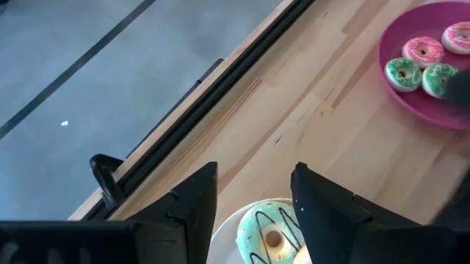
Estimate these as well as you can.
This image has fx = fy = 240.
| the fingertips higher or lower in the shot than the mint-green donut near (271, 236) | higher |
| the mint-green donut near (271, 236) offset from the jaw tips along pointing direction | 11 centimeters |
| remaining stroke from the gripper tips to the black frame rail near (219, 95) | 27 centimeters |
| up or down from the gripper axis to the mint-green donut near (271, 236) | down |
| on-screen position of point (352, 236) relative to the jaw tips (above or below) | below |
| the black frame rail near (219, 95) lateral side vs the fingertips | left |
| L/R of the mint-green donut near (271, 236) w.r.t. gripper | right |
